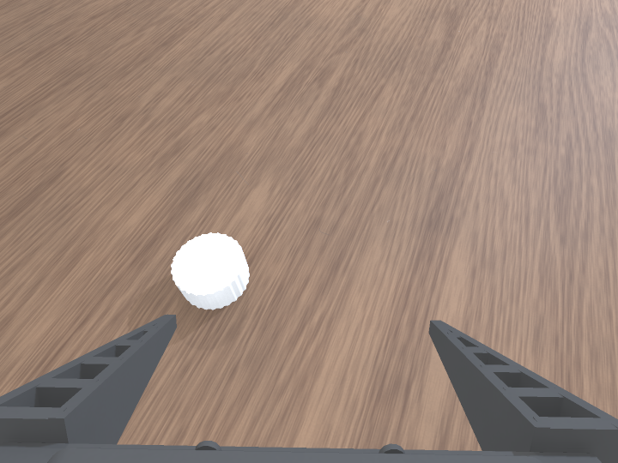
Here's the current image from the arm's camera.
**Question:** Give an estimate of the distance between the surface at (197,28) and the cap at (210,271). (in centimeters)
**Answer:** 28.8

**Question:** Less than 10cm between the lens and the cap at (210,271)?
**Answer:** No

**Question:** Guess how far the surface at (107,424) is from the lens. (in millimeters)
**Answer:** 87

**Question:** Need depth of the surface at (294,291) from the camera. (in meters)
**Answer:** 0.182

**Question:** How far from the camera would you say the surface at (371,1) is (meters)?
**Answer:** 0.372

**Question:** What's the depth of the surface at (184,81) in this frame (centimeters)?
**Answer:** 29.8

